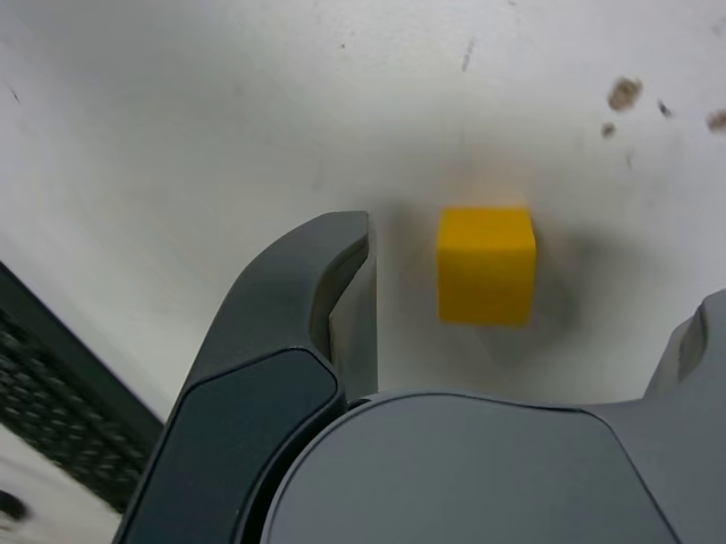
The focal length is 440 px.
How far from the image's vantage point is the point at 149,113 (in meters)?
0.222

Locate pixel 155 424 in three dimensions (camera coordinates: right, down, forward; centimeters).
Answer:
(-16.9, 12.6, 36.5)

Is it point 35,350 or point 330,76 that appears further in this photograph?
point 35,350

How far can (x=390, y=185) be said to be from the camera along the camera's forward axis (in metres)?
0.219

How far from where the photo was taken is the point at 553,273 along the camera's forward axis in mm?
222

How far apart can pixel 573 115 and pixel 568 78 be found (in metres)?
0.015

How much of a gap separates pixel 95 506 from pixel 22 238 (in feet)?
1.050

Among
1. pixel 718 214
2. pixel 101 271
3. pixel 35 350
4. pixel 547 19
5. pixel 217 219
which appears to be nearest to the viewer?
pixel 547 19

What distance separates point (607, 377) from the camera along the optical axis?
0.250 metres

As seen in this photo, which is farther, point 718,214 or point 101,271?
point 101,271

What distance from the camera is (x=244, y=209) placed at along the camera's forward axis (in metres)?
0.243

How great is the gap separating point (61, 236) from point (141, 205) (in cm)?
6.7

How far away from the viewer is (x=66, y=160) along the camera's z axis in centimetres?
24.5

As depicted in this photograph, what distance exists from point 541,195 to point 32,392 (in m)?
0.386

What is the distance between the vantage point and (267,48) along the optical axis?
0.193 m

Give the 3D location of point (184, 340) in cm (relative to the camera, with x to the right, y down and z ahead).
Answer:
(-12.2, 4.7, 30.8)

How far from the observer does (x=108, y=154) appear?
0.239m

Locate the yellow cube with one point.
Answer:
(487, 264)
